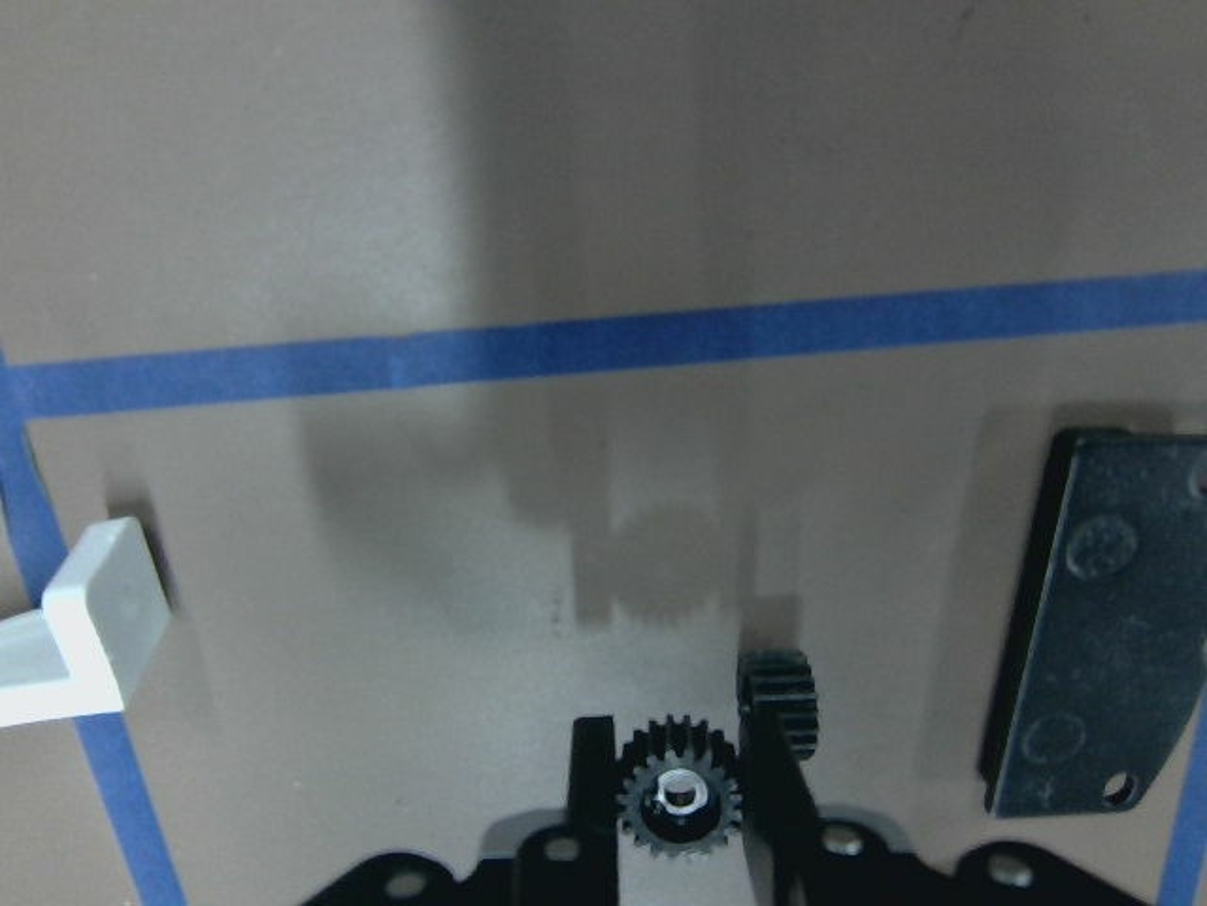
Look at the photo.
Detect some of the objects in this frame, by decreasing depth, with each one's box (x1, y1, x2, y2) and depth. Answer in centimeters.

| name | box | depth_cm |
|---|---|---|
| black plastic plate | [981, 428, 1207, 817] | 17.7 |
| white plastic bracket | [0, 517, 170, 727] | 14.3 |

